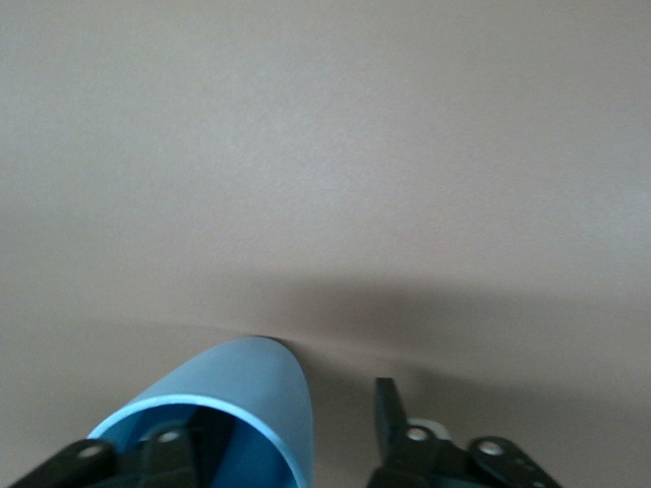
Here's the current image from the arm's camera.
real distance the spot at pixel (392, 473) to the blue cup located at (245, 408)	59 mm
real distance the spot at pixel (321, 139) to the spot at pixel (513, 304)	142 mm
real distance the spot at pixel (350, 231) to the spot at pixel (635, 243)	157 mm
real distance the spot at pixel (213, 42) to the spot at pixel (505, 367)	246 mm
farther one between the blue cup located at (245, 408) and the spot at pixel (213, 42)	the spot at pixel (213, 42)
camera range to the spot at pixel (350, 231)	222 mm
